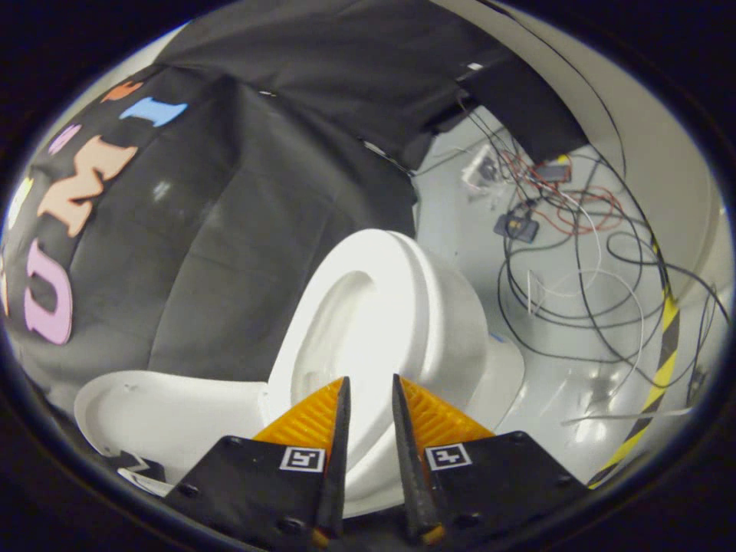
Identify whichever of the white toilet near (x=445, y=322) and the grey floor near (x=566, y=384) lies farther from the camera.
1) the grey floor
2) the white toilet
1
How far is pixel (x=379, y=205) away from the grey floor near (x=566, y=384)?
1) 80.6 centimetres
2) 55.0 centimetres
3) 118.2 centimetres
1
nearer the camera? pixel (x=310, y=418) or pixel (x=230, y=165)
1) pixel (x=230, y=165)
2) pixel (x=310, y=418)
2
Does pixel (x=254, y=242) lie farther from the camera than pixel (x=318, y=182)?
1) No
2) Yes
1
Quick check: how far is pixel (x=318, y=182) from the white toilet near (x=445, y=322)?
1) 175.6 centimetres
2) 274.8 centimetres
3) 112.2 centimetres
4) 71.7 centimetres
4
